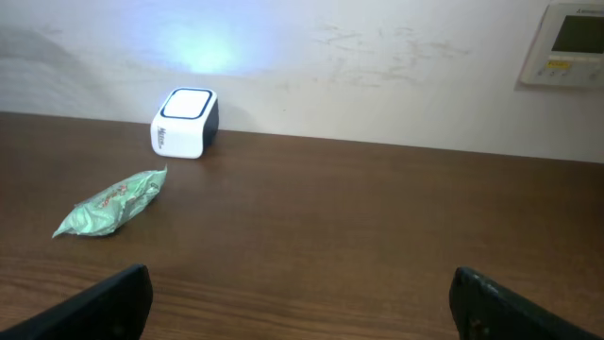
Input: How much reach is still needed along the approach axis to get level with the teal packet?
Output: 7.9 in
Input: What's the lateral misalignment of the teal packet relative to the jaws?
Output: 8.5 in to the left
